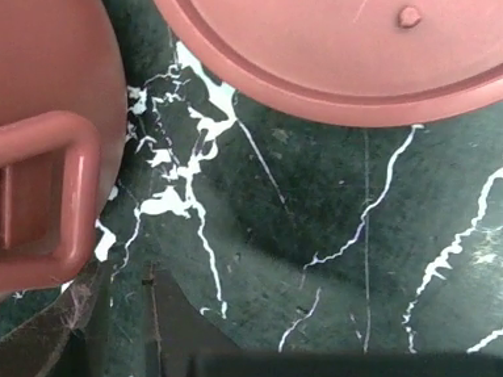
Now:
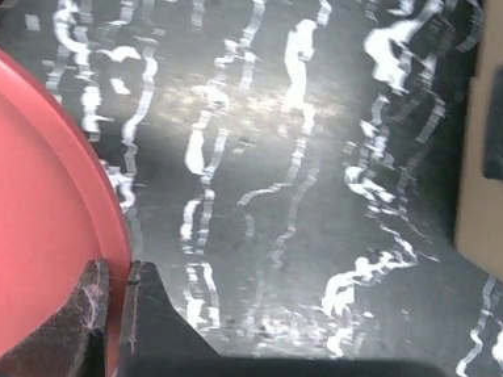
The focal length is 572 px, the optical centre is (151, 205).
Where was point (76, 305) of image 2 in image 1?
on the gripper
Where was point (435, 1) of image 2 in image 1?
out of view
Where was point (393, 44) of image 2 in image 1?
out of view
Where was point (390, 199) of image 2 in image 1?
out of view
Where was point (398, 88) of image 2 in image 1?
out of view
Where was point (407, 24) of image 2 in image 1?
out of view
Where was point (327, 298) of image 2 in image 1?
out of view
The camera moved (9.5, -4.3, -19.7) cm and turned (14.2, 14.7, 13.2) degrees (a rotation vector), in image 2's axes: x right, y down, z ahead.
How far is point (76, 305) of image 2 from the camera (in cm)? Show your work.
Same point in image 1: it moves with the camera, so can't triangulate
Depth by eye ~ 10.7 cm
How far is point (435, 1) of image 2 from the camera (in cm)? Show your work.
Same point in image 1: out of view, so can't triangulate
Depth by eye ~ 33.5 cm
